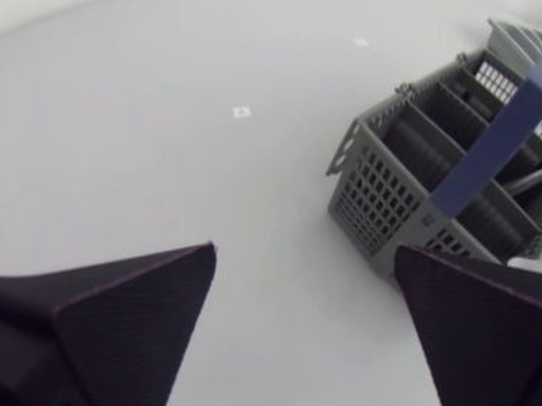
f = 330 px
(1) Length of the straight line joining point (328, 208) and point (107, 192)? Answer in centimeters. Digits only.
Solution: 20.9
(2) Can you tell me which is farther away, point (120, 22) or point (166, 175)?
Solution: point (120, 22)
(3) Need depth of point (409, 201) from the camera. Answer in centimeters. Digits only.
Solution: 18.7
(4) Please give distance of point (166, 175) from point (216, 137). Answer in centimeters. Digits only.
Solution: 6.4
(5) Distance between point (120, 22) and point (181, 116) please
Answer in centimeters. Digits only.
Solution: 26.2
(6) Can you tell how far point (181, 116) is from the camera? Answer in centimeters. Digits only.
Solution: 33.9
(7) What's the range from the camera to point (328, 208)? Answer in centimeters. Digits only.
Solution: 28.7
